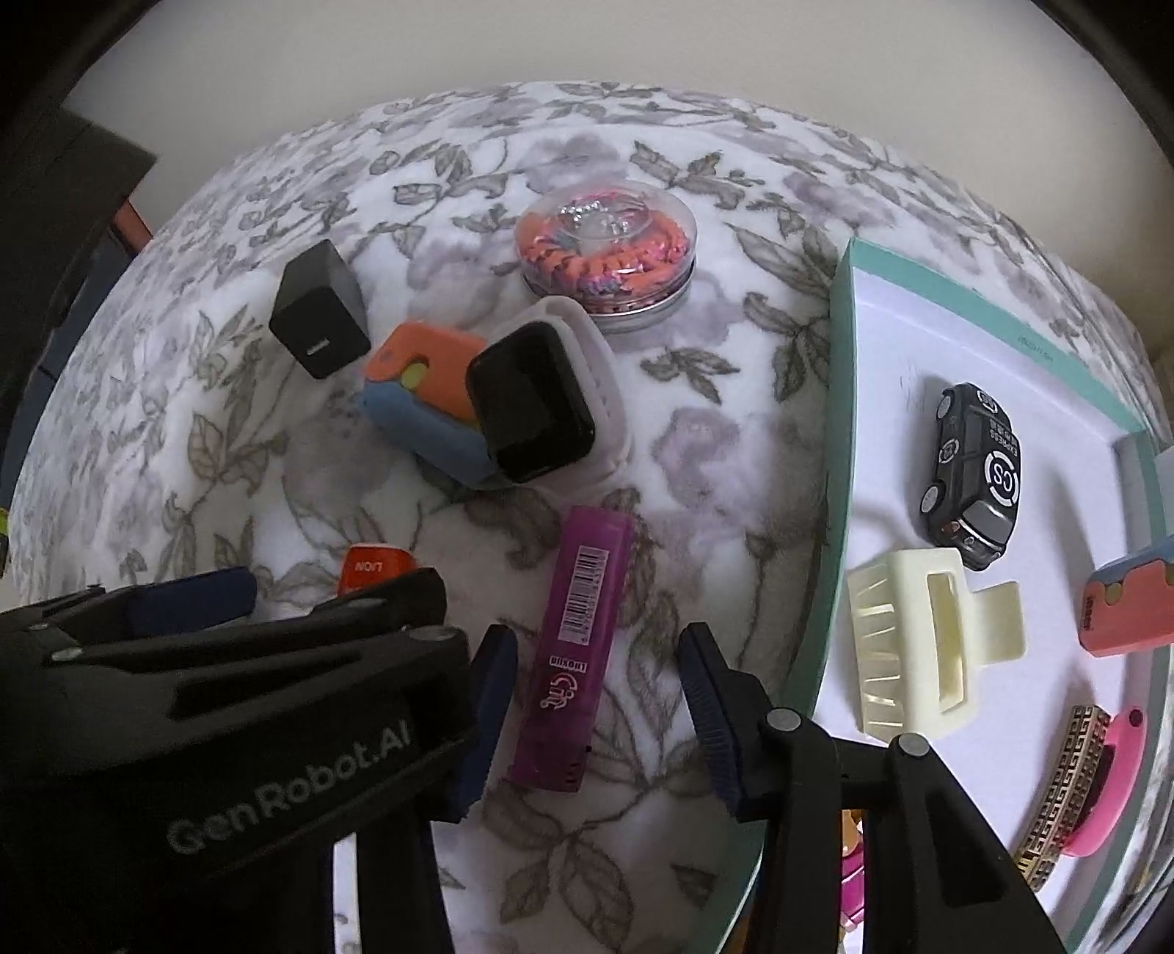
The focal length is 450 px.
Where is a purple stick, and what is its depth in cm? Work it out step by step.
Position in the image: (579, 646)
Endpoints: (538, 641), (608, 657)
Size in pixels = sqrt((608 - 538)^2 + (657 - 641)^2) = 72 px
Actual size ≈ 1.9 cm
Depth = focal length * actual size / size in pixels = 450 * 1.9 / 72 = 11.9 cm
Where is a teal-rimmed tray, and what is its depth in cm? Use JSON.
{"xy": [837, 439], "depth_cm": 12.3}
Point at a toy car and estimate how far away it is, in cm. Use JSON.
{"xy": [976, 478], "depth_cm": 10.3}
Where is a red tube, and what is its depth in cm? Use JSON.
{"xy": [370, 569], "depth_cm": 11.8}
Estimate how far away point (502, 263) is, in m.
0.177
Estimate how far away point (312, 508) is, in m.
0.146
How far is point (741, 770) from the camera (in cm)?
6.1
